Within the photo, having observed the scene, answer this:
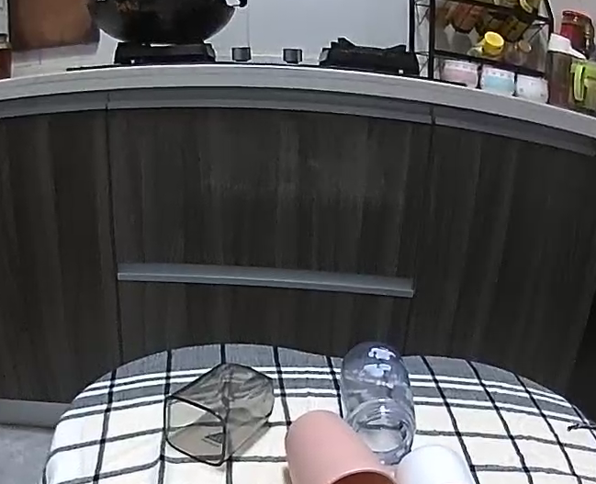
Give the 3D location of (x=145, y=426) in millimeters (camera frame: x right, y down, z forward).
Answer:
(-145, 175, 506)

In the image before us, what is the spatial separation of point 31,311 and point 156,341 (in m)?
0.28

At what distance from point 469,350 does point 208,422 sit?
2.614 feet

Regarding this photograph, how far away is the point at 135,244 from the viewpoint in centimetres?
107.3

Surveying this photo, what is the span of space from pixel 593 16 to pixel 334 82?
888mm

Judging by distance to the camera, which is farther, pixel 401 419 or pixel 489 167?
pixel 489 167

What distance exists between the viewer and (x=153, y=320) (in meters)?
1.12

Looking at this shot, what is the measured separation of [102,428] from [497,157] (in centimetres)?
87.6

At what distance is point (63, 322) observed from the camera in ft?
3.64

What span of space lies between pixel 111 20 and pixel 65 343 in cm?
72.7

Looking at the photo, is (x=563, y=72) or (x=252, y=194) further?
(x=563, y=72)

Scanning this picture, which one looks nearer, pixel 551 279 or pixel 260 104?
pixel 260 104

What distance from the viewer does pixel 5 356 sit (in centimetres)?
112.3

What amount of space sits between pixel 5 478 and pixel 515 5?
166.6 cm

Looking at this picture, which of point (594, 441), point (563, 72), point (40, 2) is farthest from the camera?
point (40, 2)

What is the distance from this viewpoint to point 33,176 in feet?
3.33

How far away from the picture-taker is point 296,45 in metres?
1.52

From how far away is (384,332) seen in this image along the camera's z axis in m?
1.15

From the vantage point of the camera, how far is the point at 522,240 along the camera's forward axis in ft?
3.61

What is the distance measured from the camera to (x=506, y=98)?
99.8 centimetres

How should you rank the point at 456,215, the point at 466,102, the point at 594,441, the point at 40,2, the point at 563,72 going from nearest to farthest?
the point at 594,441, the point at 466,102, the point at 456,215, the point at 563,72, the point at 40,2

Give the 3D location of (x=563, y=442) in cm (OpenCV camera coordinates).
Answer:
(30.1, 19.5, 54.7)

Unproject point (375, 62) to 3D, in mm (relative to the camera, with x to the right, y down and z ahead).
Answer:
(177, -395, 1191)
